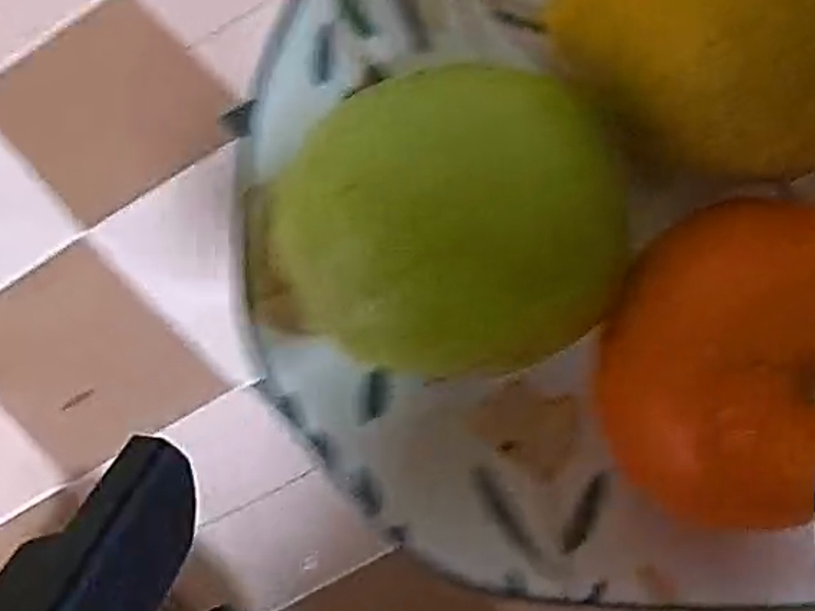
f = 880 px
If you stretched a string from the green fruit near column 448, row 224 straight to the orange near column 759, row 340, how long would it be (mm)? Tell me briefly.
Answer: Estimated: 54 millimeters.
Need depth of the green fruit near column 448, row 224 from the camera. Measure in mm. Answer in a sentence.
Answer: The green fruit near column 448, row 224 sits about 135 millimeters away.
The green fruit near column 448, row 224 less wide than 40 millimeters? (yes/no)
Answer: No
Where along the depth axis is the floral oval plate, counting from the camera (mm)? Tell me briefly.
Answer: Roughly 175 millimeters from the viewpoint.
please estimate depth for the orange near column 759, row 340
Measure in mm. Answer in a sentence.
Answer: The camera is 139 millimeters from the orange near column 759, row 340.
